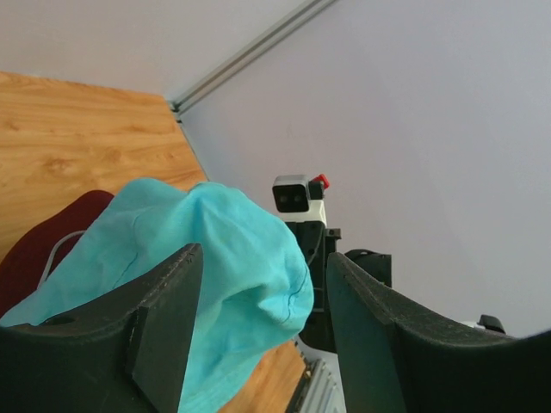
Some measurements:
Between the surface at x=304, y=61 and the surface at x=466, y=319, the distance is 667 mm.
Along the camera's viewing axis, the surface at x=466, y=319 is 813 mm out.
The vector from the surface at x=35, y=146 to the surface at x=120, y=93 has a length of 259 mm.
